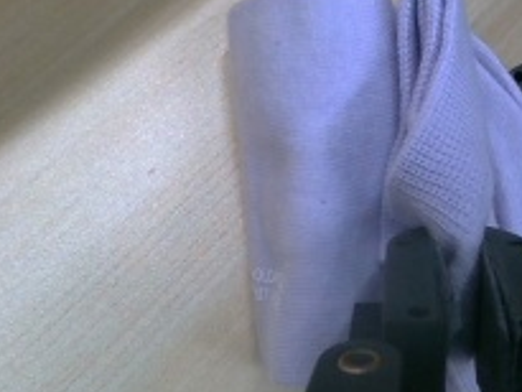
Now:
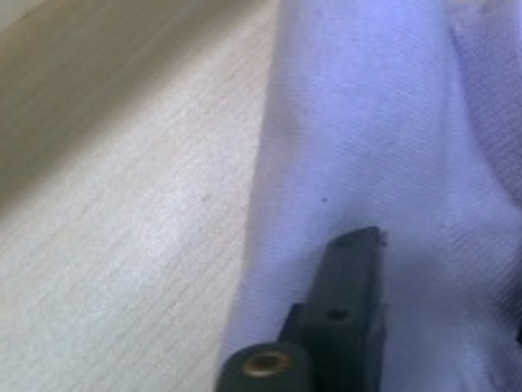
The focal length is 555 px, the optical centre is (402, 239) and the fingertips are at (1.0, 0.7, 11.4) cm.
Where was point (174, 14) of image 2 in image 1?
out of view
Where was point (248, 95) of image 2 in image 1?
[194, 80]
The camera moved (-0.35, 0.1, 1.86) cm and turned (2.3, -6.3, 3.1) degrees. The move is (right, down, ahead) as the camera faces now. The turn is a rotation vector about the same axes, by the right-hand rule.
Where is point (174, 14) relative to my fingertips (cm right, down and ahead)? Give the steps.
Same point in image 1: out of view, so can't triangulate
Depth ≈ 12.0 cm
Right of the camera = (x - centre x) * depth / focal length = (174 - 402) * 12.0 / 555 = -4.9 cm
Down from the camera = (y - centre y) * depth / focal length = (14 - 239) * 12.0 / 555 = -4.9 cm
Offset = (right, down, depth) - fingertips = (-4.9, -4.9, 12.0) - (1.0, 0.7, 11.4) = (-5.9, -5.6, 0.6) cm
Between the fingers? no
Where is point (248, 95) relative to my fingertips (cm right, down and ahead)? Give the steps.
Same point in image 1: (194, 80)
Lens distortion: small
Without the rotation = (194, 80) rotated by (-2.3, 6.3, -3.1) degrees = (256, 118)
Disparity in y = 118 - 95 = 23 px
Pixels from centre = 118 - 239 = -121 px
Depth = (focal length * move down - pixels from centre * move ahead) / disparity = (555 * 0.1 - (-121) * 1.86) / 23 = (55.5 - (-225.06)) / 23 = 280.56 / 23 = 12.2 cm
Right of the camera = (x - centre x) * depth / focal length = (248 - 402) * 12.2 / 555 = -3.4 cm
Down from the camera = (y - centre y) * depth / focal length = (95 - 239) * 12.2 / 555 = -3.2 cm
Offset = (right, down, depth) - fingertips = (-3.4, -3.2, 12.2) - (1.0, 0.7, 11.4) = (-4.4, -3.9, 0.8) cm
Between the fingers? no
